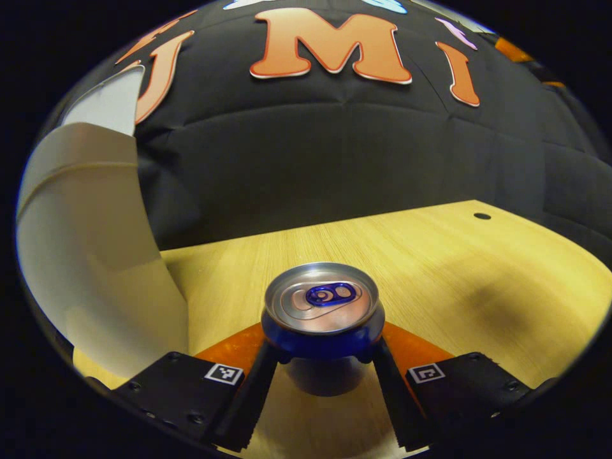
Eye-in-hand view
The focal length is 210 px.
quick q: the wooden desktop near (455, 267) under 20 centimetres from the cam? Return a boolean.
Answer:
False
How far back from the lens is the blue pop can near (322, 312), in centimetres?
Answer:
9.8 centimetres.
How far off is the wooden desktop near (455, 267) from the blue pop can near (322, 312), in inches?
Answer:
12.9 inches.
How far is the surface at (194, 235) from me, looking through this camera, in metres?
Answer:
0.499 metres.
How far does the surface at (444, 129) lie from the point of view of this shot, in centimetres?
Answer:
39.9 centimetres.
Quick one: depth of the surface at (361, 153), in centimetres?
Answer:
43.4 centimetres.
